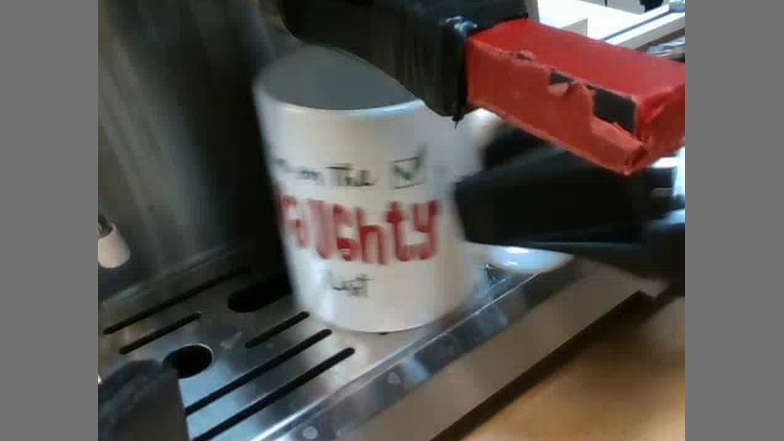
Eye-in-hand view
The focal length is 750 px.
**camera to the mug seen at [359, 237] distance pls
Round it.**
around 27 cm

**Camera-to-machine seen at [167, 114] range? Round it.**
around 31 cm

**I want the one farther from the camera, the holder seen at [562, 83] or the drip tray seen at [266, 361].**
the drip tray

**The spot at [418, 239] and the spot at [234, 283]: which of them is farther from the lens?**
the spot at [234, 283]

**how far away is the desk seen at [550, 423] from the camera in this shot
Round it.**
around 32 cm

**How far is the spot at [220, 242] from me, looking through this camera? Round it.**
around 35 cm

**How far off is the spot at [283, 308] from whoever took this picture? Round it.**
around 31 cm

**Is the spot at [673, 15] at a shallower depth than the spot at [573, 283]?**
no

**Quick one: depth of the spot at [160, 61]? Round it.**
around 30 cm

